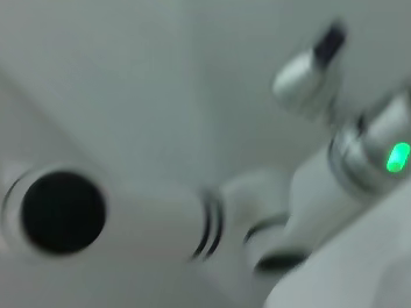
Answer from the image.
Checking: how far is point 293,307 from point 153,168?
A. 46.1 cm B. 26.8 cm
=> A
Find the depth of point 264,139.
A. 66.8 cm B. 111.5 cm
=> B
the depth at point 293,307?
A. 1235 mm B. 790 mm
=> B
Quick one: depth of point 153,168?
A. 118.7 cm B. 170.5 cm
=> A
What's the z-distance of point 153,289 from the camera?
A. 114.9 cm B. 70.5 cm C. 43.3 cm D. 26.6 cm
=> A
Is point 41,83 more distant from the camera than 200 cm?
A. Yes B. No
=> B
